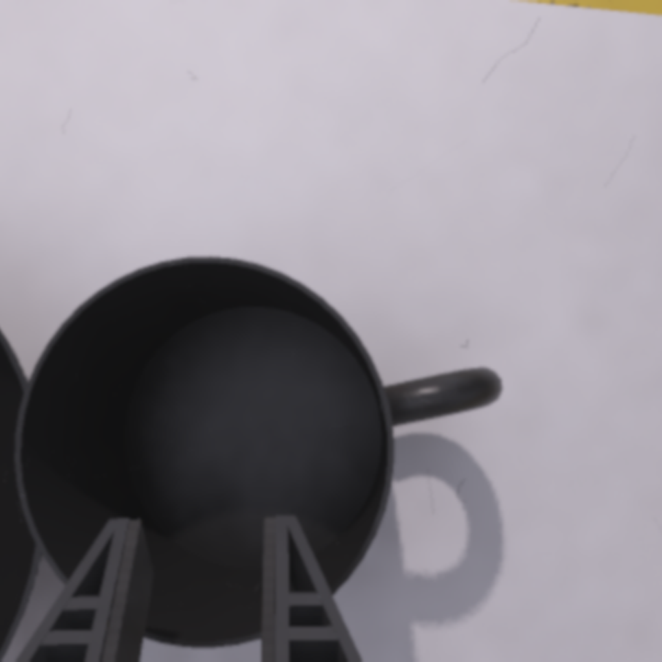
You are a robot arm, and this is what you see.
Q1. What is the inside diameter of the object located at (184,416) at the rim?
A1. around 3.3 inches

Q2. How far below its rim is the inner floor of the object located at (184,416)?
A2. around 2.7 inches

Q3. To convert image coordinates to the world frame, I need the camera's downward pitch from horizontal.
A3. around 83°

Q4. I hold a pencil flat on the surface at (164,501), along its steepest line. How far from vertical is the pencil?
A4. around 90°

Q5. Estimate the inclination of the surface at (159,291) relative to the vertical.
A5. around 0°

